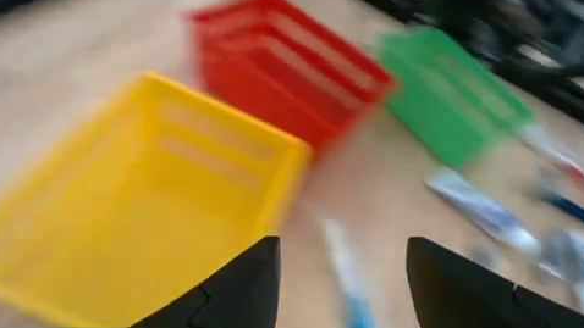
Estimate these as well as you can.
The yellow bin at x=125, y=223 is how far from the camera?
0.240 m
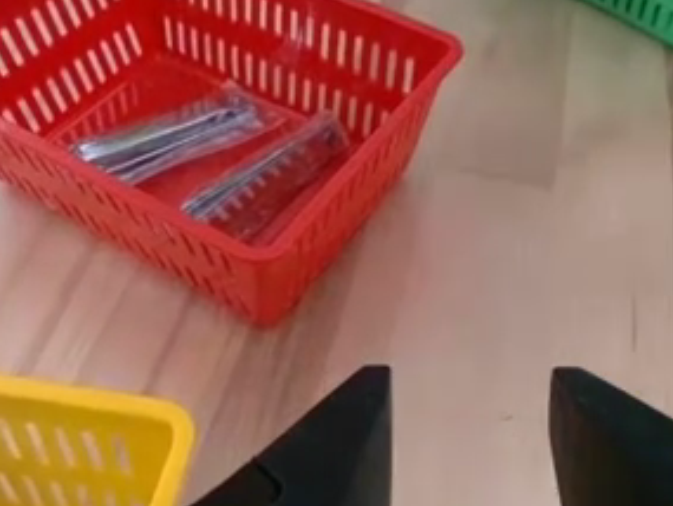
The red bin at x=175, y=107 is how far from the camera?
0.315 m
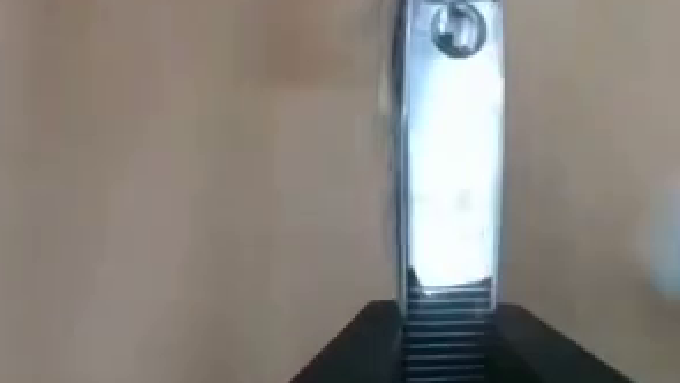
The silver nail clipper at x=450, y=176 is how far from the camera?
0.106 m
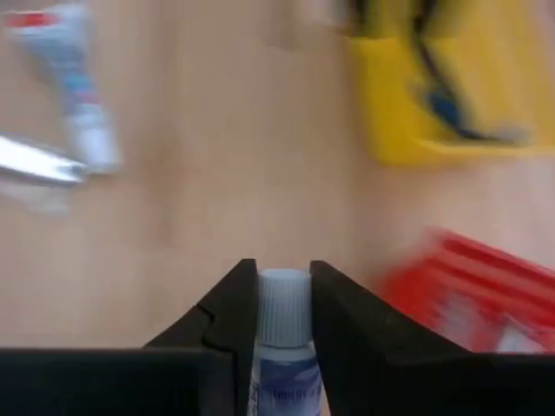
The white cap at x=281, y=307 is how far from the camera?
0.094 m
